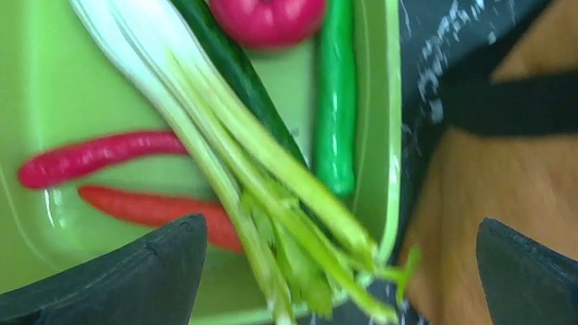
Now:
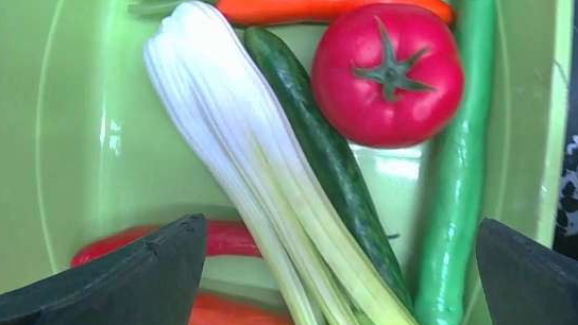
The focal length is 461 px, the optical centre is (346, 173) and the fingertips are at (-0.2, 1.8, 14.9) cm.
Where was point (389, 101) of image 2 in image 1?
[268, 3]
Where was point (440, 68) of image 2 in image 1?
out of view
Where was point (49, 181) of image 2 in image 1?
out of view
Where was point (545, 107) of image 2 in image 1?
[383, 1]
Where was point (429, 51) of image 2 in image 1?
out of view
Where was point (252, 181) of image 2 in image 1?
[170, 83]
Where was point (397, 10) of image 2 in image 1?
out of view
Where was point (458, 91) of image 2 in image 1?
out of view
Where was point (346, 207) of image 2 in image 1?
[249, 99]
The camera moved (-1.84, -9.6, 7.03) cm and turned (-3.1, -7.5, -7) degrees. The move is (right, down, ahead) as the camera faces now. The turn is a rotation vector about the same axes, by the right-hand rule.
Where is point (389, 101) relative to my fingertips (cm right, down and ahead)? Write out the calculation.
Same point in image 1: (268, 3)
Lens distortion: small
Without the rotation = (268, 3) rotated by (3.1, 7.5, 7) degrees = (351, -29)
Parallax in y = -29 - 101 = -130 px
Pixels from centre = -29 - 173 = -202 px
Depth = (focal length · move down - pixels from centre · move ahead) / parallax = (461 · (-9.6) - (-202) · 7.03) / (-130) = (-4425.6 - (-1420.06)) / (-130) = -3005.54 / (-130) = 23.1 cm
Right of the camera = (x - centre x) · depth / focal length = (389 - 346) · 23.1 / 461 = 2.2 cm
Down from the camera = (y - centre y) · depth / focal length = (101 - 173) · 23.1 / 461 = -3.6 cm
From the fingertips = (right, down, depth) - fingertips = (2.2, -3.6, 23.1) - (-0.2, 1.8, 14.9) = (2.4, -5.4, 8.2) cm
Between the fingers? no
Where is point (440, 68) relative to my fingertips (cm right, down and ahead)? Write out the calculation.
Same point in image 1: out of view, so can't triangulate
Estimated depth ≈ 22.9 cm
Right of the camera = (x - centre x) · depth / focal length = (440 - 346) · 22.9 / 461 = 4.7 cm
Down from the camera = (y - centre y) · depth / focal length = (68 - 173) · 22.9 / 461 = -5.2 cm
From the fingertips = (right, down, depth) - fingertips = (4.7, -5.2, 22.9) - (-0.2, 1.8, 14.9) = (4.9, -7.0, 8.0) cm
Between the fingers? no
